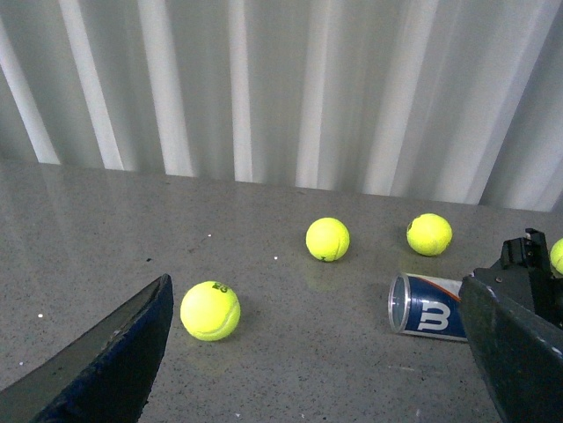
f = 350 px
**How far ahead, along the approach direction, is the yellow ball at (209, 308) from the gripper fingers? Measure in centimeters.**
19.7 centimeters

**What move in the gripper's own frame would carry the fingertips to the can? Measure in centimeters.**
right by 14.9 centimeters, down by 21.0 centimeters and forward by 20.8 centimeters

**how much do i slide the jaws over and up or down so they're lined up on the yellow ball at (209, 308)
Measure in centimeters.**
left by 8.4 centimeters and down by 20.1 centimeters

